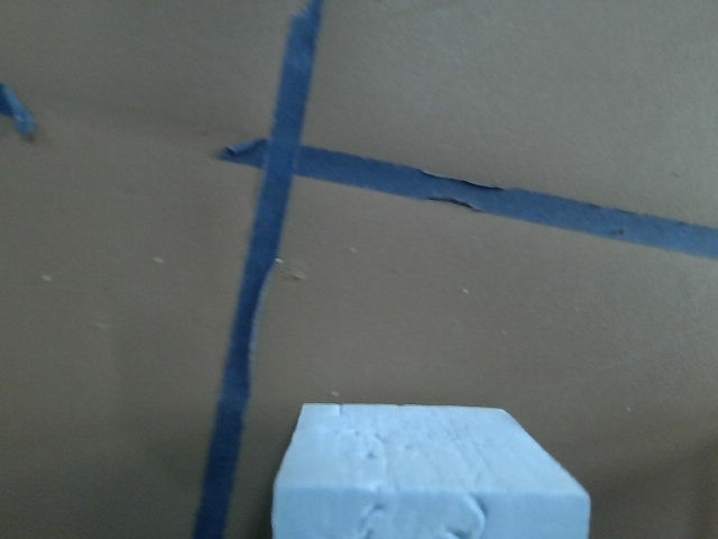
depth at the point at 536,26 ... 16.9 cm
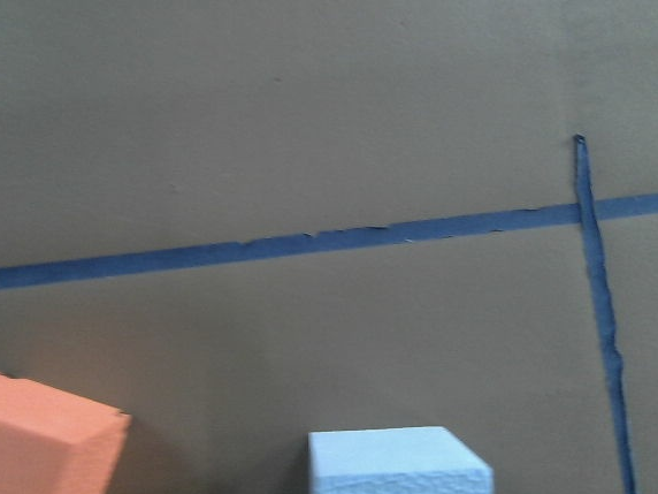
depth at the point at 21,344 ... 23.4 cm
